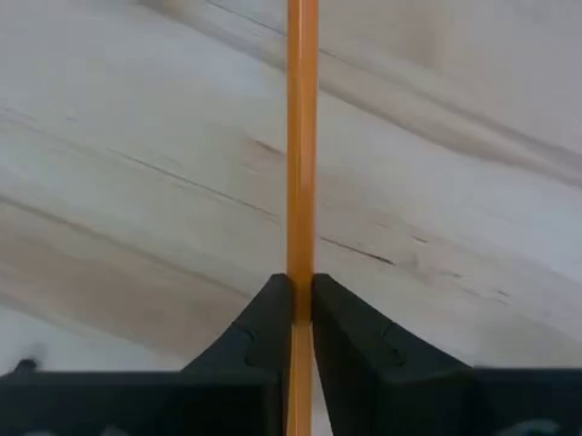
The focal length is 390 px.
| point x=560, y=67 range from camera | 13.6 centimeters. |
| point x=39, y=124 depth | 12.6 centimeters. |
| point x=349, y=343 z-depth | 7.4 centimeters. |
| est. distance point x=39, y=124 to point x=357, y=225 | 11.4 centimeters. |
